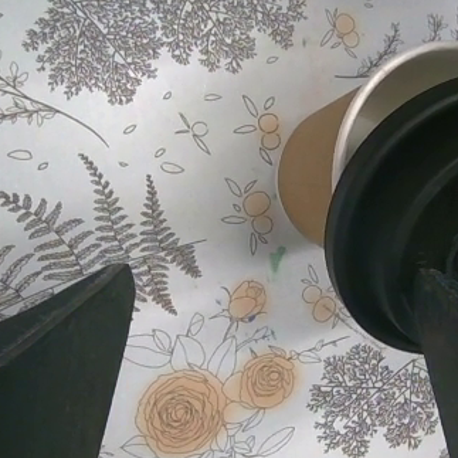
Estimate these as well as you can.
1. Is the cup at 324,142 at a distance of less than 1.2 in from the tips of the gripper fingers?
no
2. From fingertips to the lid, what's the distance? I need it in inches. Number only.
1.9
